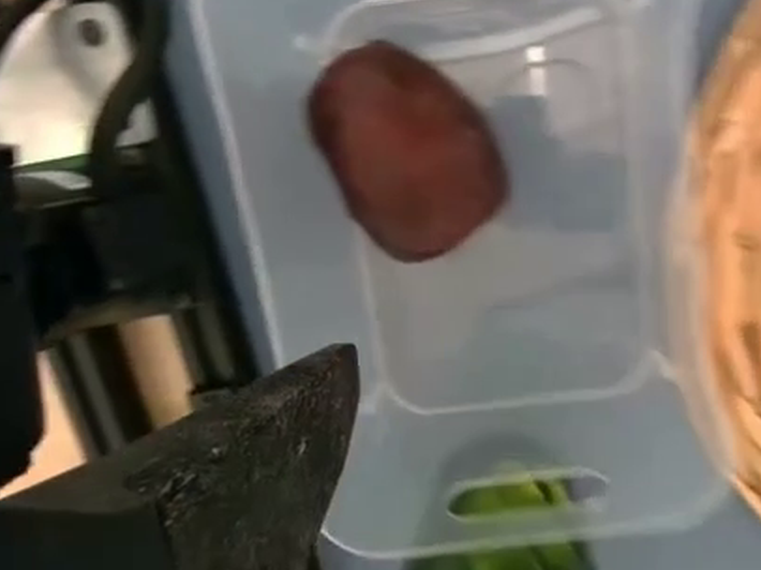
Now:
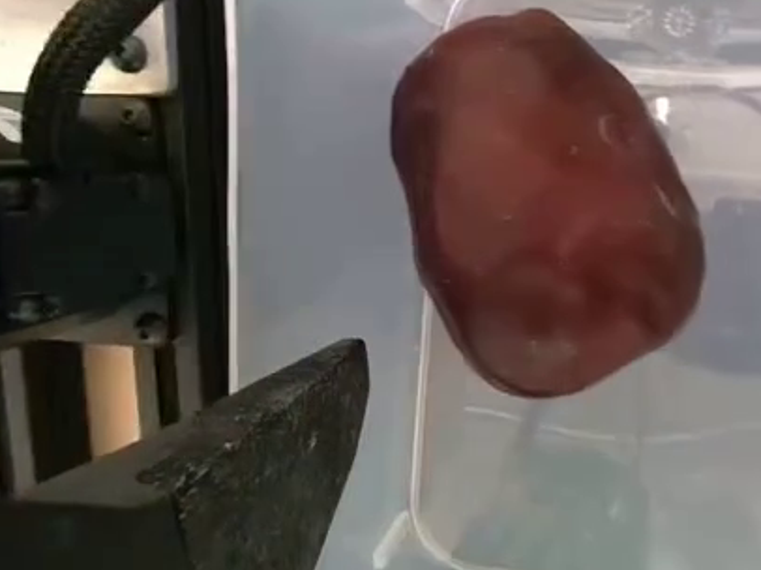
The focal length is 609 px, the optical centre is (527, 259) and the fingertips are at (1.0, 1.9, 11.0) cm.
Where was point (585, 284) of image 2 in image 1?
[439, 190]
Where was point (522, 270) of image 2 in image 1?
[402, 192]
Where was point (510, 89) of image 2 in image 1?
[372, 92]
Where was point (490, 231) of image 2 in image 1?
[379, 174]
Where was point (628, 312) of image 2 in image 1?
[468, 197]
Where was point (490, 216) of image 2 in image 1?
[377, 167]
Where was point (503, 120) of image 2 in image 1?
[371, 111]
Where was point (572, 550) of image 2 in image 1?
[484, 378]
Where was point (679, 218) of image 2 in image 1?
[485, 142]
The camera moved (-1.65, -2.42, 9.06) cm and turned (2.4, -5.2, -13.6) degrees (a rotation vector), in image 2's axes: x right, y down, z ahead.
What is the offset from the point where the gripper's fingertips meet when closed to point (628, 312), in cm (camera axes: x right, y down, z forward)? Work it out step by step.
Match in image 1: (468, 197)
Lens distortion: small
Without the rotation = (468, 197) rotated by (-2.4, 5.2, 13.6) degrees = (536, 217)
Shift in y = 217 - 312 = -95 px
Pixels from centre = 217 - 259 = -42 px
Depth = (focal length · move down - pixels from centre · move ahead) / shift = (609 · (-2.42) - (-42) · 9.06) / (-95) = (-1473.78 - (-380.52)) / (-95) = -1093.26 / (-95) = 11.5 cm
Right of the camera = (x - centre x) · depth / focal length = (628 - 527) · 11.5 / 609 = 1.9 cm
Down from the camera = (y - centre y) · depth / focal length = (312 - 259) · 11.5 / 609 = 1.0 cm
Offset = (right, down, depth) - fingertips = (1.9, 1.0, 11.5) - (1.0, 1.9, 11.0) = (0.9, -0.9, 0.5) cm
If I closed now, would that point be between the fingertips? maybe
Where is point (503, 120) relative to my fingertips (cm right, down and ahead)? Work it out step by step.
Match in image 1: (371, 111)
Lens distortion: small
Without the rotation = (371, 111) rotated by (-2.4, 5.2, 13.6) degrees = (464, 115)
Shift in x = 464 - 503 = -39 px
Pixels from centre = 464 - 527 = -63 px
Depth = (focal length · move right - pixels from centre · move ahead) / shift = (609 · (-1.65) - (-63) · 9.06) / (-39) = (-1004.85 - (-570.78)) / (-39) = -434.07 / (-39) = 11.1 cm
Right of the camera = (x - centre x) · depth / focal length = (503 - 527) · 11.1 / 609 = -0.4 cm
Down from the camera = (y - centre y) · depth / focal length = (120 - 259) · 11.1 / 609 = -2.5 cm
Offset = (right, down, depth) - fingertips = (-0.4, -2.5, 11.1) - (1.0, 1.9, 11.0) = (-1.4, -4.4, 0.1) cm
If I closed now, would that point be between the fingertips? no
